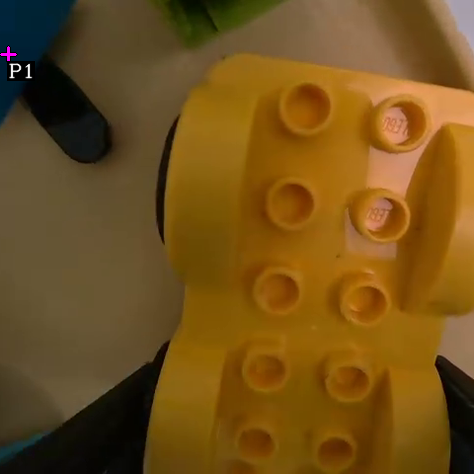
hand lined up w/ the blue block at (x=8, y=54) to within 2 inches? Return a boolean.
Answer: False
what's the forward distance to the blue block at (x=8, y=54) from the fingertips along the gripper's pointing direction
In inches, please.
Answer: The forward offset of the blue block at (x=8, y=54) from the gripper's fingertips along the gripper's pointing direction is 0.3 inches.
